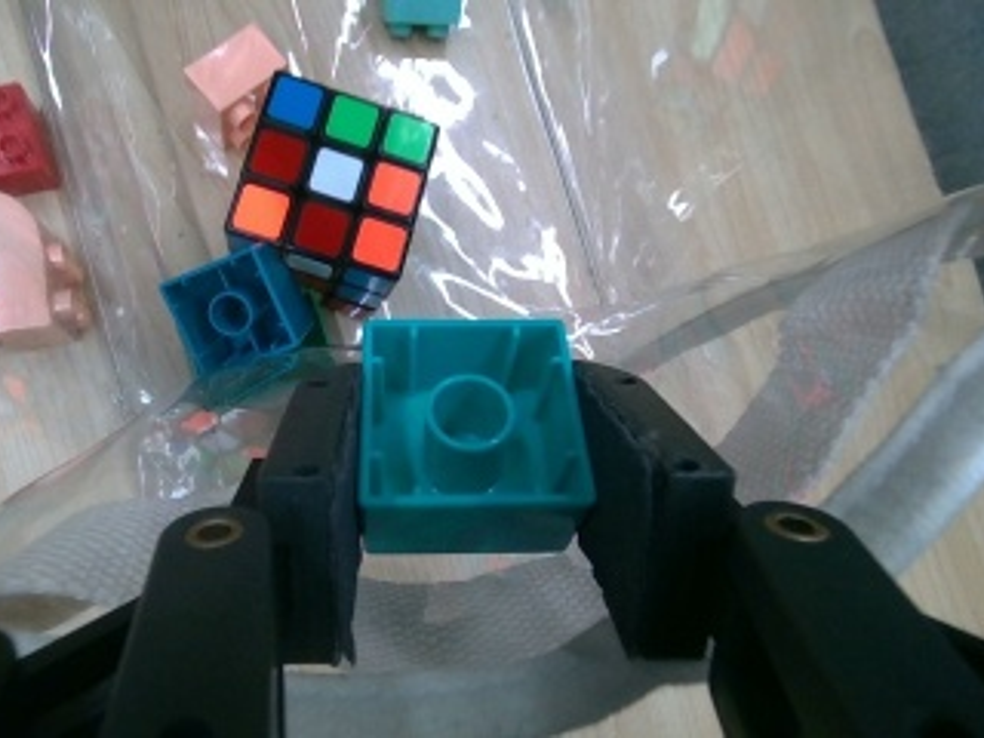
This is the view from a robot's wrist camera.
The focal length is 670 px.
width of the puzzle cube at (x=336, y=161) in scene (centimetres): 5
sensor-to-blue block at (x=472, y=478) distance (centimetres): 9
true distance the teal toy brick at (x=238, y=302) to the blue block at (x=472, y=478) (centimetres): 13
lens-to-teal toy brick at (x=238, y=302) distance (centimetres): 20
